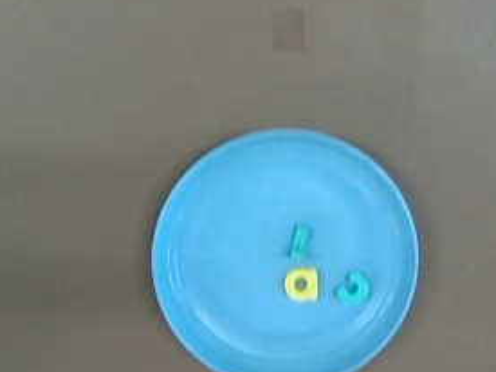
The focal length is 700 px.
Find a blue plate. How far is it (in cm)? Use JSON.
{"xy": [284, 253], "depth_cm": 54.2}
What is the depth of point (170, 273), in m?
0.528
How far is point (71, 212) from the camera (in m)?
0.536
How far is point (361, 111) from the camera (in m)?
0.534
